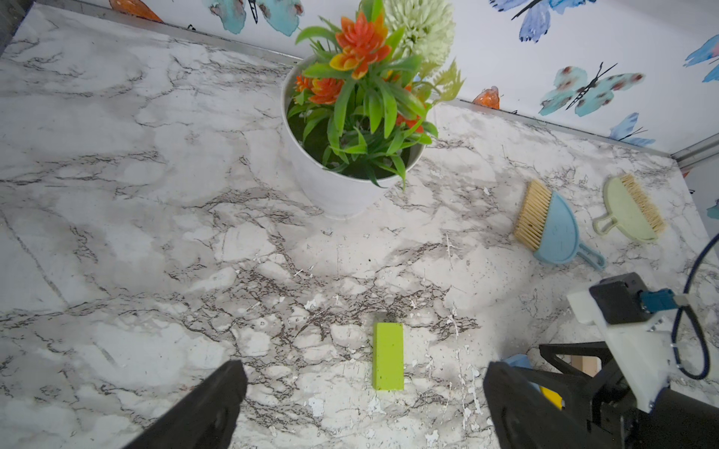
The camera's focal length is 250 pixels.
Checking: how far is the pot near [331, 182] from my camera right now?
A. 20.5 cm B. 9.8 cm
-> A. 20.5 cm
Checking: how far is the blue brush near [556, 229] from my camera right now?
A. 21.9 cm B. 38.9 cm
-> B. 38.9 cm
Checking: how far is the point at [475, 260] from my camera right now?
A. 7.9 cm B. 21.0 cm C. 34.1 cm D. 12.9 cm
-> C. 34.1 cm
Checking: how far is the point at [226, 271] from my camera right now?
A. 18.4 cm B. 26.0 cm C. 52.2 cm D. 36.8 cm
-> B. 26.0 cm
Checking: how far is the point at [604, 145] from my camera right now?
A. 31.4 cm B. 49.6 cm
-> B. 49.6 cm
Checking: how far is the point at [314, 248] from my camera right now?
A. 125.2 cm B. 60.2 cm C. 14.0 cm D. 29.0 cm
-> D. 29.0 cm
